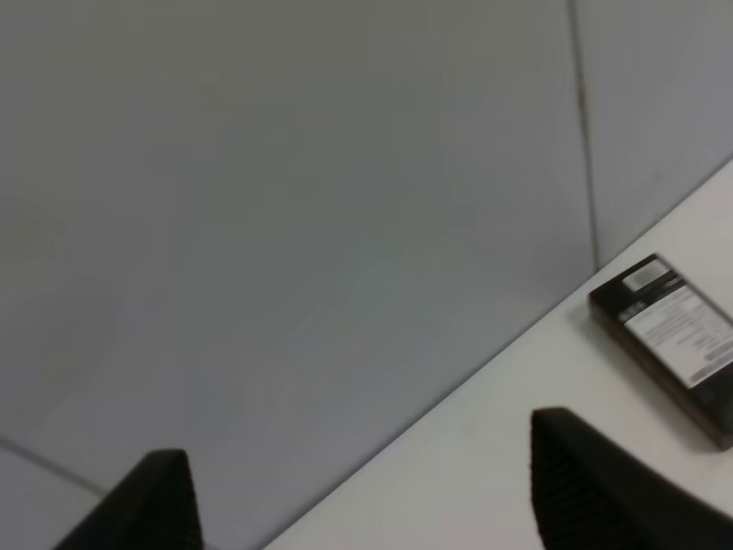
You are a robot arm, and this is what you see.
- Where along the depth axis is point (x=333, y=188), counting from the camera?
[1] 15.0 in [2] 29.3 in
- 1
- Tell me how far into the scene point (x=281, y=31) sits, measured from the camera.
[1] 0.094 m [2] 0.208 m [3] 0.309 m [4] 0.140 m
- 3
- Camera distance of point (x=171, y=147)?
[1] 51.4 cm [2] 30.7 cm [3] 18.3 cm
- 2
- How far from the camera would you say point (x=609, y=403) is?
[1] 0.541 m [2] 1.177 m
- 1
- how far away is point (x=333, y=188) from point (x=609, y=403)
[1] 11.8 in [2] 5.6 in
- 1
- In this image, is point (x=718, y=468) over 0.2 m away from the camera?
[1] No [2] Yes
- 2
